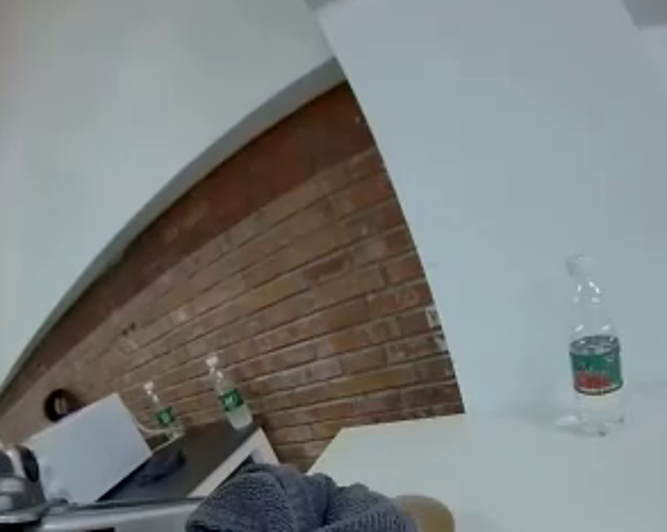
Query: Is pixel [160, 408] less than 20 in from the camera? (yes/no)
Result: no
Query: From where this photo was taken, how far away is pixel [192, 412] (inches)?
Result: 42.7 in
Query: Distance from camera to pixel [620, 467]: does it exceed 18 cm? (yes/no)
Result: yes
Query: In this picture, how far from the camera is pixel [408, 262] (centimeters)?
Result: 74.0 cm
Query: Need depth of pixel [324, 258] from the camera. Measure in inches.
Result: 32.1 in
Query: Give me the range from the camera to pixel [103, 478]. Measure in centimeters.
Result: 73.4 cm
